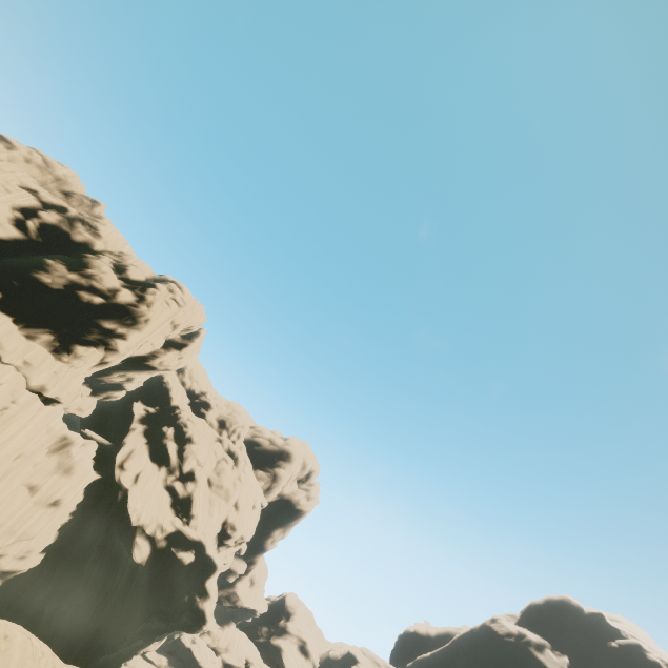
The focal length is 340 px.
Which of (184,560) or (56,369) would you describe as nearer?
(56,369)

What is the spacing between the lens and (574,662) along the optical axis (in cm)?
5567

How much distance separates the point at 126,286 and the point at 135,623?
35869 millimetres

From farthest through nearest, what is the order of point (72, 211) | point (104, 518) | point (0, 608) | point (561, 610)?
1. point (561, 610)
2. point (72, 211)
3. point (104, 518)
4. point (0, 608)

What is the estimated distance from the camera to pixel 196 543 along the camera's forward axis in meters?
40.3

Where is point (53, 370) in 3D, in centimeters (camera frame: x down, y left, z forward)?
(348, 2629, 3152)

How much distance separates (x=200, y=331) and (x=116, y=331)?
1485 centimetres

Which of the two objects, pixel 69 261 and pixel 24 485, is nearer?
pixel 24 485

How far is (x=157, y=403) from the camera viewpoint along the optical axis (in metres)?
57.6

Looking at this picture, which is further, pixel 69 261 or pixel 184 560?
pixel 184 560

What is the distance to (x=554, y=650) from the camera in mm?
56265

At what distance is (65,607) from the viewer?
107 ft

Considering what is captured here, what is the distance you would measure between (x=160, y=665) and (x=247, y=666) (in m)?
31.8

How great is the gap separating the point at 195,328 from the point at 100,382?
1394 centimetres

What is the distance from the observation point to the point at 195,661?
199 ft

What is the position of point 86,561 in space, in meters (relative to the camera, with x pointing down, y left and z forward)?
(23.55, 25.55, 34.77)

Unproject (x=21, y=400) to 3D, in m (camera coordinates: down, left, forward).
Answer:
(5.40, 25.31, 27.27)

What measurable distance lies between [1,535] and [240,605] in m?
67.1

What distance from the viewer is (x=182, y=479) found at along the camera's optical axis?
47158 mm

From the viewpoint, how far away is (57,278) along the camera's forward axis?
3309 centimetres

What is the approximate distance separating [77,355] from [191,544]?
25493 mm

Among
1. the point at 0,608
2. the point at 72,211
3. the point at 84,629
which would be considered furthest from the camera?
the point at 72,211

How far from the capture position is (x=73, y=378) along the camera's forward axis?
109ft
